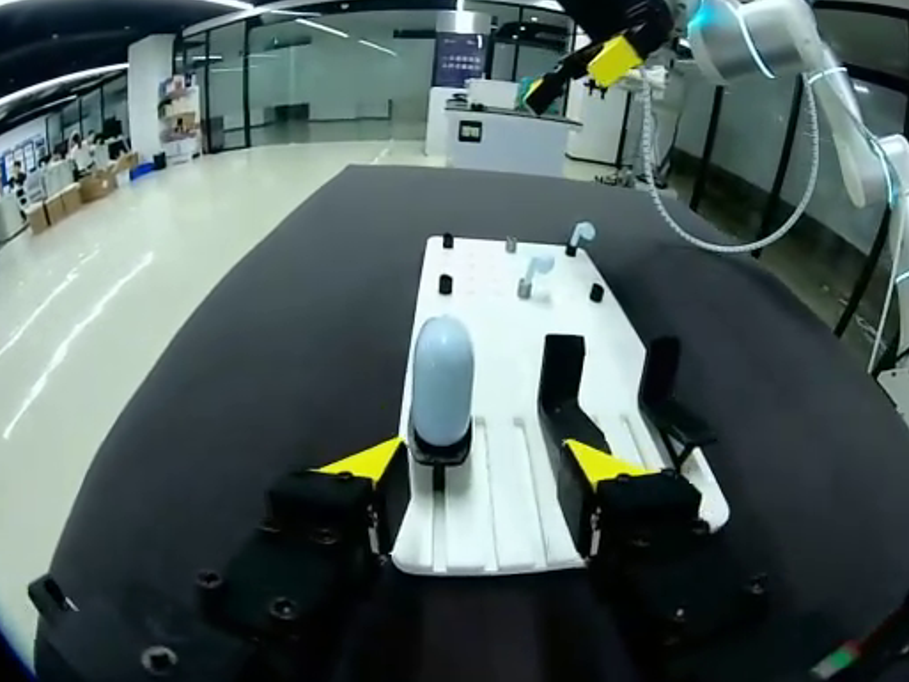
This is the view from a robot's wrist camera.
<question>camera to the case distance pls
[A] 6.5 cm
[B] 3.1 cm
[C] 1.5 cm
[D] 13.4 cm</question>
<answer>D</answer>
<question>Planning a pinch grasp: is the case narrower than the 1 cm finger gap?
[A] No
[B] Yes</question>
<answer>A</answer>
